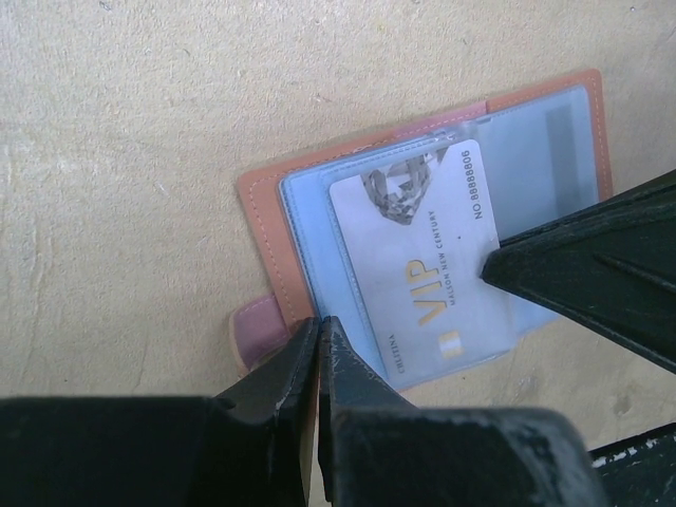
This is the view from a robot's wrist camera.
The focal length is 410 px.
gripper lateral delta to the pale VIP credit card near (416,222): 3 cm to the right.
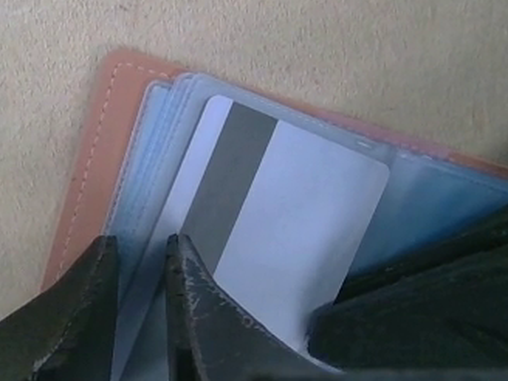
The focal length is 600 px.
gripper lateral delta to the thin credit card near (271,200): 3 cm to the right.
